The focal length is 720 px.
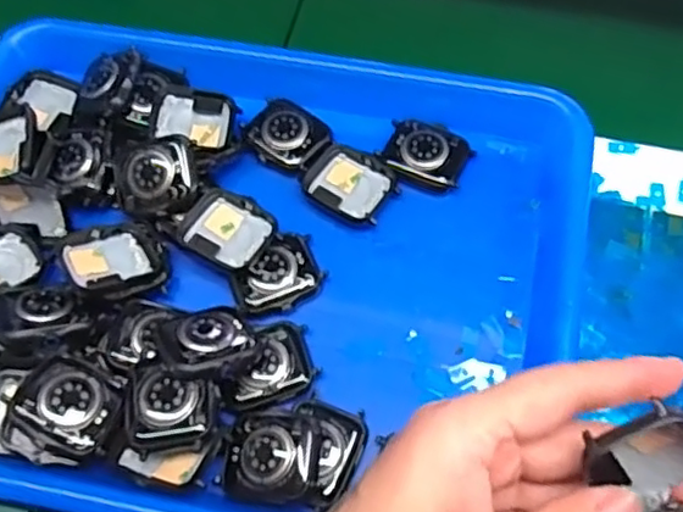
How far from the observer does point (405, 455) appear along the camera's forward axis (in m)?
0.213

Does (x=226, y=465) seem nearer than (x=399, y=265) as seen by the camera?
Yes

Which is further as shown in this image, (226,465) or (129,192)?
(129,192)

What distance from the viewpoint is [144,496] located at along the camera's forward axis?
30.5 centimetres

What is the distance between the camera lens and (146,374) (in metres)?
0.319

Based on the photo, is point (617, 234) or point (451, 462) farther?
point (617, 234)

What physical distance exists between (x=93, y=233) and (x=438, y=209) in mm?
174

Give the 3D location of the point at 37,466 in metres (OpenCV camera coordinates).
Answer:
(-0.129, 0.090, 0.315)

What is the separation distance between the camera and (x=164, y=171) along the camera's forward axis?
364mm

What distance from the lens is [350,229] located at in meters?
0.372

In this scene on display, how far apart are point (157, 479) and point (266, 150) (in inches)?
6.97

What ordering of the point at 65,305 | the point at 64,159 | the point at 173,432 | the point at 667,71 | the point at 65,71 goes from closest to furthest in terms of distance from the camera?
the point at 173,432 → the point at 65,305 → the point at 64,159 → the point at 65,71 → the point at 667,71

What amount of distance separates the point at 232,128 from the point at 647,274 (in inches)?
9.09

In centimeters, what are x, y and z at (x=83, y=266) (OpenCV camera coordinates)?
(-12.3, 0.5, 35.3)

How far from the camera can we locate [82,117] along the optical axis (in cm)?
39.7

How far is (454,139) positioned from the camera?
1.257ft

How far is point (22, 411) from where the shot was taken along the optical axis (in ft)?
1.019

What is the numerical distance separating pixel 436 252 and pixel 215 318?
0.117m

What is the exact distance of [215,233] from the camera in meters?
0.367

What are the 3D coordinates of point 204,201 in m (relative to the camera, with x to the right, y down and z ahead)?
(-0.069, -0.028, 0.369)

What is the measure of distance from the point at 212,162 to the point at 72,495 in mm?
169

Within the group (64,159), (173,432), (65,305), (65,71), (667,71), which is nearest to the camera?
(173,432)
